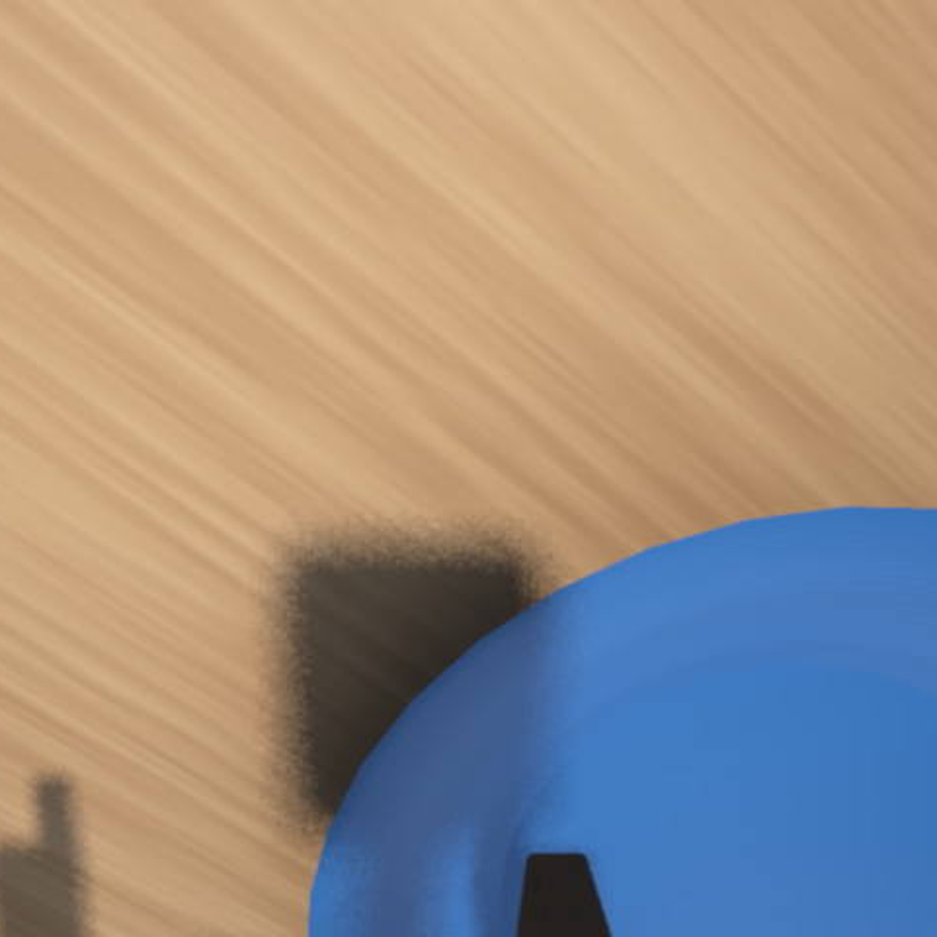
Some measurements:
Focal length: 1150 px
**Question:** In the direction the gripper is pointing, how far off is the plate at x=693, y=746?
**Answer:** 8.7 centimeters

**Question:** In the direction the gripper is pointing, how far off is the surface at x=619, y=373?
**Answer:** 8.9 centimeters

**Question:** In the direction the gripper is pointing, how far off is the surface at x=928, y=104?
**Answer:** 8.8 centimeters

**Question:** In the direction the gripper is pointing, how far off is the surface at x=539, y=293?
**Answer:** 8.8 centimeters

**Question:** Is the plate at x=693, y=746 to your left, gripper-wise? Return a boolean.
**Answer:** false

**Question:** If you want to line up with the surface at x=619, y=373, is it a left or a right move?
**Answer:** right

